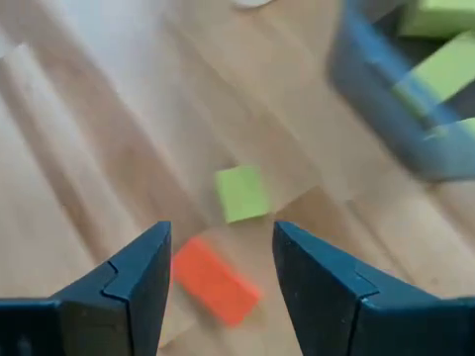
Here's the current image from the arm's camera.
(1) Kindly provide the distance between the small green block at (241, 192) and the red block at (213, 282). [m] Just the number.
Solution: 0.063
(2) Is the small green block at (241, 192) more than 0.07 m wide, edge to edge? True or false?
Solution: false
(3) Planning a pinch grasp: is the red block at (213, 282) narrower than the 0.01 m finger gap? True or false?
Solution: false
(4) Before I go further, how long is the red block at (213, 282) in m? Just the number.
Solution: 0.062
